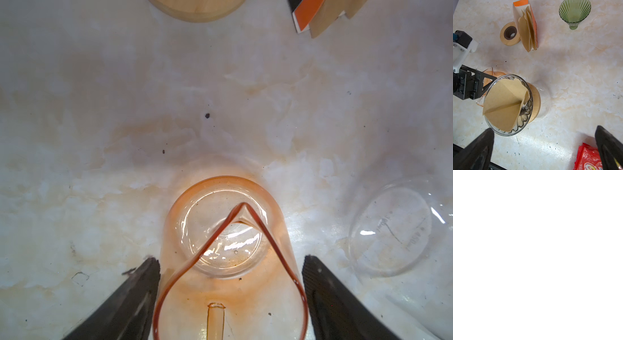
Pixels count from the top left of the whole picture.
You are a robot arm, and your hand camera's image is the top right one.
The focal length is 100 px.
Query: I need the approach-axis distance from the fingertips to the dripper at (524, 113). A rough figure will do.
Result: About 8cm
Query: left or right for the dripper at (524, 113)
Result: Left
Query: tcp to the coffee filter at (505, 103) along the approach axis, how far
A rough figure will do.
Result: About 12cm
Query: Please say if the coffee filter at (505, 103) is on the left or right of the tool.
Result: Left
